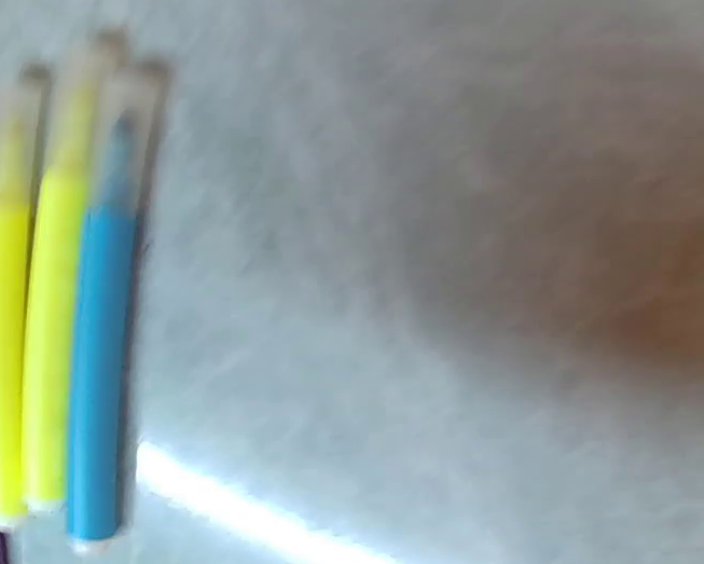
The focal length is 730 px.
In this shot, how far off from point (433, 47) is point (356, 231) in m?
0.049

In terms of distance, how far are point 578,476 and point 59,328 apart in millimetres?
140

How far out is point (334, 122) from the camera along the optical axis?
17.7 centimetres

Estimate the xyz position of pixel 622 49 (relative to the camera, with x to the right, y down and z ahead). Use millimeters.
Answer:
(65, -56, 160)

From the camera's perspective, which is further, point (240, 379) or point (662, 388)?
point (240, 379)

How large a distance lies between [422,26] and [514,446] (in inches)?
4.16

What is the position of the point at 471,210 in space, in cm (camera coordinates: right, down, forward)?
(2.9, -1.7, 17.1)

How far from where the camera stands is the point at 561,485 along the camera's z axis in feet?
0.555

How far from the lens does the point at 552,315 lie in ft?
0.551

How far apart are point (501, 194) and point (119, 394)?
11.5 centimetres

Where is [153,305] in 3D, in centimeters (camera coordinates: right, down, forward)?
(-5.3, 0.7, 19.0)

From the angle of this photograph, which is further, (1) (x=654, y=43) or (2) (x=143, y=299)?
(2) (x=143, y=299)

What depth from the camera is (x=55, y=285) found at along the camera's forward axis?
0.184 meters

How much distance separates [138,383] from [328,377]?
0.178ft

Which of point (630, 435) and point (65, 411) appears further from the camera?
point (65, 411)

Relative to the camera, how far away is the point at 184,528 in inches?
7.56

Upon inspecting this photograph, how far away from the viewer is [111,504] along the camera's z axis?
188 millimetres

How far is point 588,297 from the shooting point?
0.166 meters

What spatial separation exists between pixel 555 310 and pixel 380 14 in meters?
0.084

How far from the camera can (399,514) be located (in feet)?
0.586

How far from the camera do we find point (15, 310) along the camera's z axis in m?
0.190
